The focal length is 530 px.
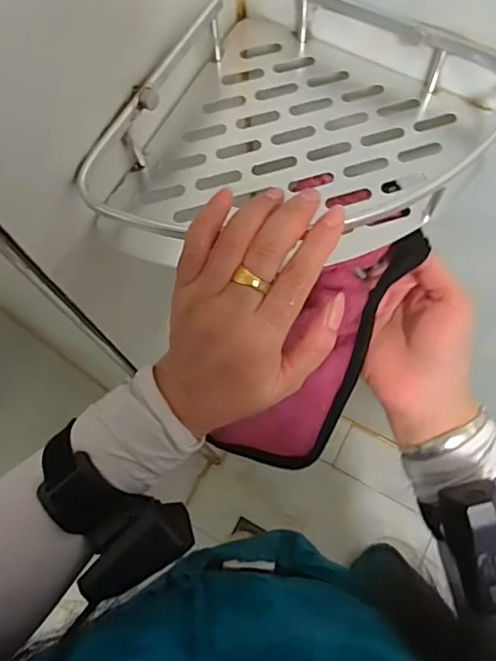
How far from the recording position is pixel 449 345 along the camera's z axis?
1.089ft

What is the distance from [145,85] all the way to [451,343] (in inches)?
10.00

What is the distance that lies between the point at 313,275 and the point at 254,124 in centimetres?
15.0

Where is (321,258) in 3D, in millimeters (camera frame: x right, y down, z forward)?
(40, -40, 280)

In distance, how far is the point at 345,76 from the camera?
374 mm

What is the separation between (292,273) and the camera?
27.8 cm

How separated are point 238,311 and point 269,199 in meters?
0.067

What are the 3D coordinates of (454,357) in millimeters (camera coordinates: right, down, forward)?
(133, 16, 334)

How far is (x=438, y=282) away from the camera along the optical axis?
0.337 meters

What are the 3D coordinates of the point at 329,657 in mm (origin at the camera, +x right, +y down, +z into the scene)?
(38, 148, 251)

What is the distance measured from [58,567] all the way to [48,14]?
11.88 inches

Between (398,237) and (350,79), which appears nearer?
(398,237)

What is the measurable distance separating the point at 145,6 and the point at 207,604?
1.128 feet

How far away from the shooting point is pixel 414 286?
0.355m

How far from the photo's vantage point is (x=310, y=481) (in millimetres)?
1437

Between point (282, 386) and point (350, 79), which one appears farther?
point (350, 79)

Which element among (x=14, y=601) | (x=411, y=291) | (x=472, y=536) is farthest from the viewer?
(x=411, y=291)

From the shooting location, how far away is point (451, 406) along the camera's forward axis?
1.097 feet

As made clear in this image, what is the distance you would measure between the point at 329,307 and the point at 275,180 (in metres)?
0.114

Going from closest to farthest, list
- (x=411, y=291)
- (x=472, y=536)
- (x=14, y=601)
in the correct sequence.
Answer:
1. (x=472, y=536)
2. (x=14, y=601)
3. (x=411, y=291)

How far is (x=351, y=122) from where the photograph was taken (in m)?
0.363

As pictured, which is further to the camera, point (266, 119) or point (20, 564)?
point (266, 119)

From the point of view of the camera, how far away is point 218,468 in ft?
4.741
